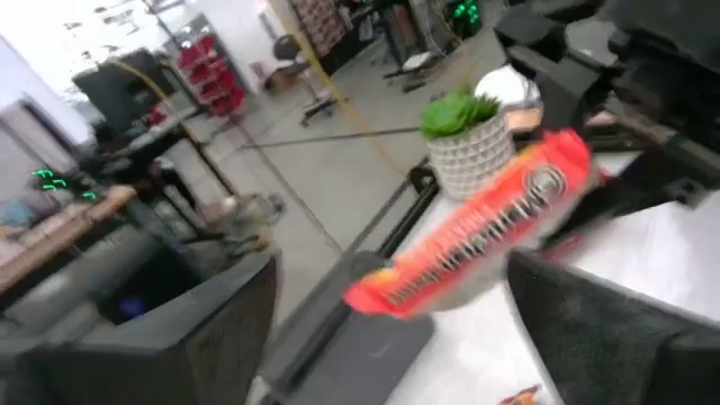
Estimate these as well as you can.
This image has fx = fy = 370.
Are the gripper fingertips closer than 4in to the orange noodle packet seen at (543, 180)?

Yes

